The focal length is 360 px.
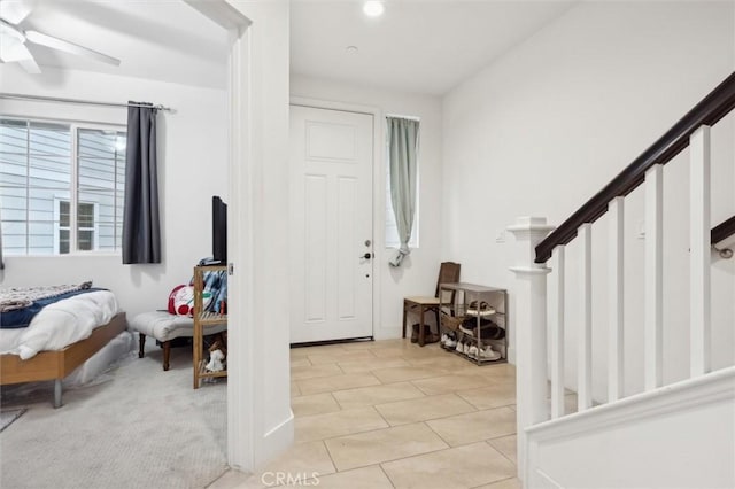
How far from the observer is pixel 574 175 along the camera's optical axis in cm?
254

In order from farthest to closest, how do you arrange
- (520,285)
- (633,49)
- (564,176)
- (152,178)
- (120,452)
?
(152,178) > (564,176) > (633,49) > (120,452) > (520,285)

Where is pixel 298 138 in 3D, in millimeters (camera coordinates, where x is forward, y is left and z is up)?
(3625, 704, 1076)

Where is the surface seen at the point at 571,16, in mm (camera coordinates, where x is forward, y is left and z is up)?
(2551, -1453, 1624)

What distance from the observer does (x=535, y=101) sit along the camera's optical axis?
9.41 feet

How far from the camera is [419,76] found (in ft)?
11.8

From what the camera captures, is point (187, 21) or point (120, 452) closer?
point (120, 452)

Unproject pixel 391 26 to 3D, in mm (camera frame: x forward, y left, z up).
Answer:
(2799, -184, 1702)

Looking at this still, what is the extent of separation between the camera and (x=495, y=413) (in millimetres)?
2205

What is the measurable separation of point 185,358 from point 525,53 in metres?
3.98

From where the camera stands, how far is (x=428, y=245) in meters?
4.09

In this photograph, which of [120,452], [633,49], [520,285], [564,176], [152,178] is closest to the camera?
[520,285]

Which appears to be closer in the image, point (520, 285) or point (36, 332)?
point (520, 285)

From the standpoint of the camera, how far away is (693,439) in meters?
0.94

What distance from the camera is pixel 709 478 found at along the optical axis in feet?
2.98

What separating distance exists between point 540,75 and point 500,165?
78cm

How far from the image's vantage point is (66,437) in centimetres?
191

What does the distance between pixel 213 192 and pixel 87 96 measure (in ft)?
4.78

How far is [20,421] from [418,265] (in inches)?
132

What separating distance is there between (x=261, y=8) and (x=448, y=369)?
2796 millimetres

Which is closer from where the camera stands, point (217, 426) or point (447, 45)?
point (217, 426)

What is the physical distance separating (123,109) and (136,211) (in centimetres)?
107

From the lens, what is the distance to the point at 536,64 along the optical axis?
2.85m
